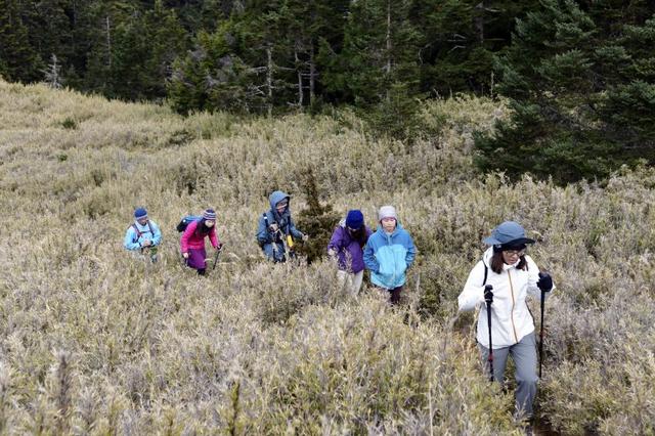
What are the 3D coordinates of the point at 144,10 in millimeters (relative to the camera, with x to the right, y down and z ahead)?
(-21479, -24367, 56375)

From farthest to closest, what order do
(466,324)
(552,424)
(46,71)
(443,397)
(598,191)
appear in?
1. (46,71)
2. (598,191)
3. (466,324)
4. (552,424)
5. (443,397)

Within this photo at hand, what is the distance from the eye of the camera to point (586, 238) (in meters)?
6.62

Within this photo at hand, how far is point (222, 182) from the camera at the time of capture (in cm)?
1270

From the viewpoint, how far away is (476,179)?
1032 centimetres

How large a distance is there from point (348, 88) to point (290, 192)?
926cm

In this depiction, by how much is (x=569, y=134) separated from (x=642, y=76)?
1616 millimetres

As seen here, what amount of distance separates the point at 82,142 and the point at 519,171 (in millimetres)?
15520

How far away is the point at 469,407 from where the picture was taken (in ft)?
9.66

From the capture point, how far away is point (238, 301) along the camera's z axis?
195 inches

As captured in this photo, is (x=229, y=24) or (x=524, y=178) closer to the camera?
(x=524, y=178)

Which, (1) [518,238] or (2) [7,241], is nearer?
(1) [518,238]

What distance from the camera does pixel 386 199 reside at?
32.3 ft

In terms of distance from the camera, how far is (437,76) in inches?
734

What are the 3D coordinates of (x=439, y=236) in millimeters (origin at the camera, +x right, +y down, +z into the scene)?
(1722, 291, 7367)

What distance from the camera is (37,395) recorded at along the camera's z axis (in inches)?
124

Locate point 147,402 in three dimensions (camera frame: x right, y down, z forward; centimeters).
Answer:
(-122, 126, 326)

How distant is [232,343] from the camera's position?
11.8 ft

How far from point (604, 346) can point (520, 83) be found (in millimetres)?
7672

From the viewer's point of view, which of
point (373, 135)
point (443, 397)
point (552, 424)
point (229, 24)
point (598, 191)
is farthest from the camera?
point (229, 24)

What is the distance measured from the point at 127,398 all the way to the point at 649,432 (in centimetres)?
332

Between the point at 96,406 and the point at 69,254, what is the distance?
525 cm

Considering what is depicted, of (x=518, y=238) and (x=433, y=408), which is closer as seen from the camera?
(x=433, y=408)
